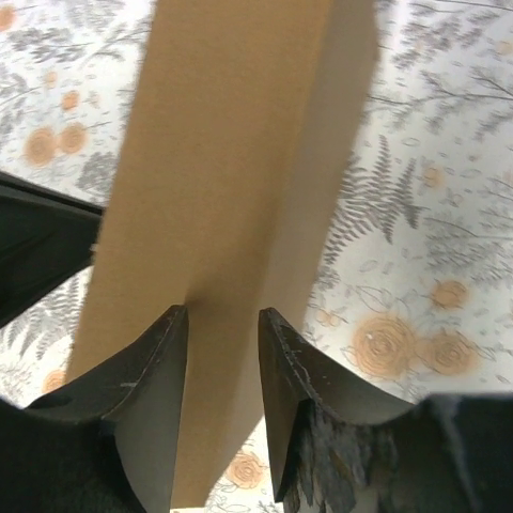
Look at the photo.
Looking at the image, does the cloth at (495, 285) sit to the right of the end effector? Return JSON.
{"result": true}

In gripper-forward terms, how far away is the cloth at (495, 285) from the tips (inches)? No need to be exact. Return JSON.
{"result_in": 4}

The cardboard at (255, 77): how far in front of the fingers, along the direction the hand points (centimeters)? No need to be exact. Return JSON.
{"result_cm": 6}

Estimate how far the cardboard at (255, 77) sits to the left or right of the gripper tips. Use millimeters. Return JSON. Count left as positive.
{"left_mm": -11}

